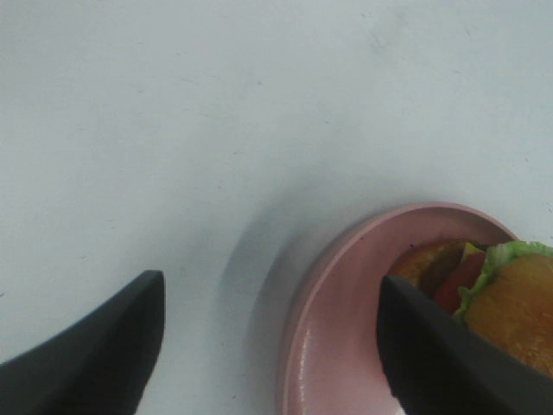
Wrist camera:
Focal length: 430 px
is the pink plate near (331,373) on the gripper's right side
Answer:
Yes.
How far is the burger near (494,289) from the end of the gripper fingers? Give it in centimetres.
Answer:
Approx. 14.0 cm.
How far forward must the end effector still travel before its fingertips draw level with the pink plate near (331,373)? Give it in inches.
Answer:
Approx. 3.5 in.
